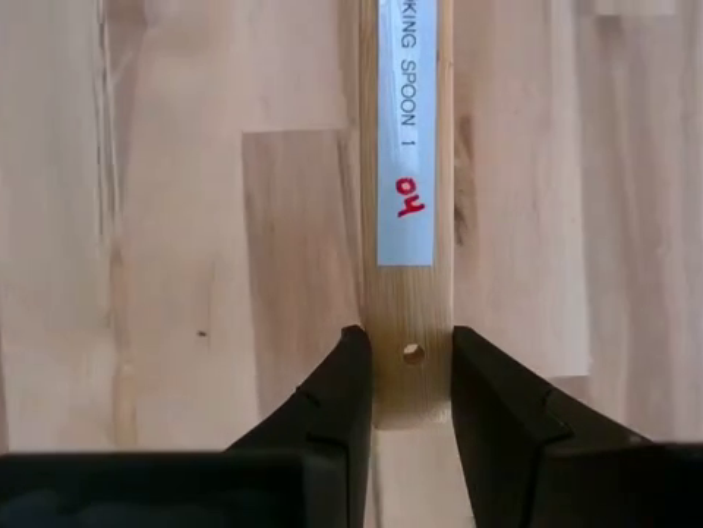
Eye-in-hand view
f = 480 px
Distance from the spot at pixel (356,132) to the spot at pixel (194,382)? Measure in cm.
11.1 centimeters
What's the depth of the spot at pixel (592,154) in this frame? Measure in cm.
18.6 centimeters
Find the distance between the spot at pixel (356,132) and the camera. Measure in cm.
18.0 centimeters
Not the pixel distance, the real one: how far is the spot at pixel (415,387) from the spot at pixel (213,121)? Measure in cm.
12.7 centimeters
What's the camera depth reading for the spot at pixel (16,405)? Measure in cm.
17.3 centimeters
Need depth of the spot at pixel (194,382) from the camera. Measure in cm.
17.8 centimeters
I need to know which is nearer the camera, the spot at pixel (54,329) or the spot at pixel (415,387).
the spot at pixel (415,387)
